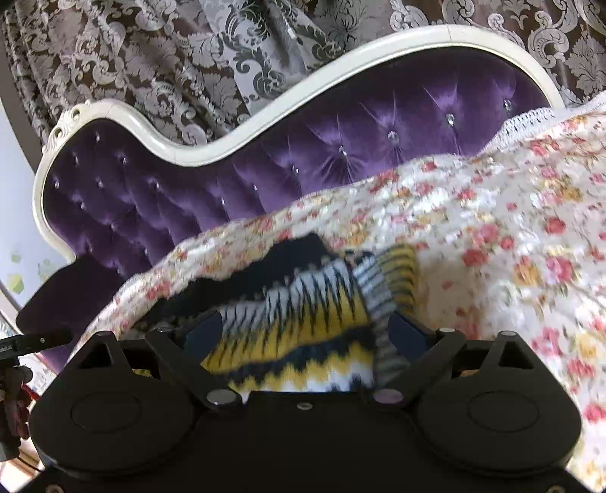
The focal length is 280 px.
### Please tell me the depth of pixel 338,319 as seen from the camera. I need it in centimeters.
Around 18.7 centimeters.

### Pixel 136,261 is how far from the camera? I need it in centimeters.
It's roughly 65.4 centimeters from the lens.

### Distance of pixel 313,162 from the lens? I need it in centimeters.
About 43.9 centimeters.

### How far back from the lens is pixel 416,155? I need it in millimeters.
377 millimeters from the camera.

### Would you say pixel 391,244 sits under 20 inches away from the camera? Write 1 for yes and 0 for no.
1

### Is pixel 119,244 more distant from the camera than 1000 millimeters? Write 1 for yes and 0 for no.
0

